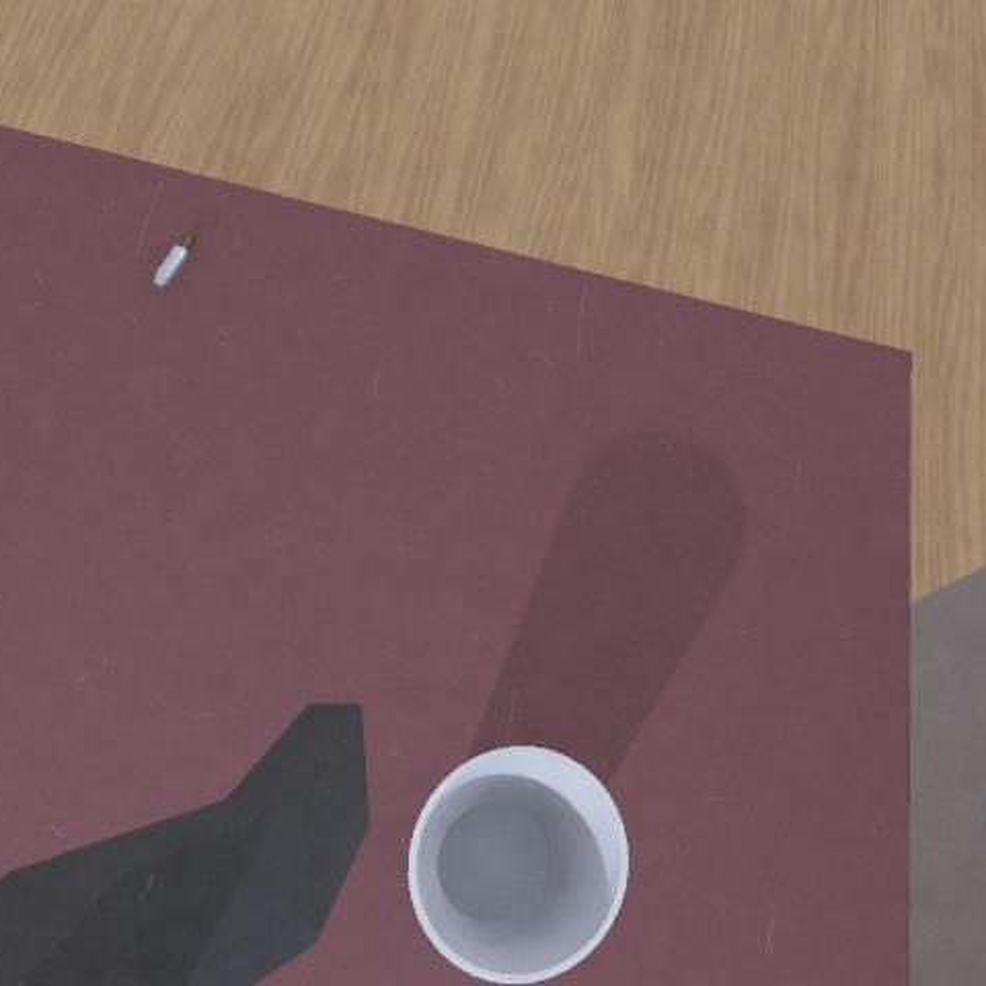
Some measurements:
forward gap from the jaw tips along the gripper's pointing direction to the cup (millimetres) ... 264
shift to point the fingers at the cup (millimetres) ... left 59, then down 204
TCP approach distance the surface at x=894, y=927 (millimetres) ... 288
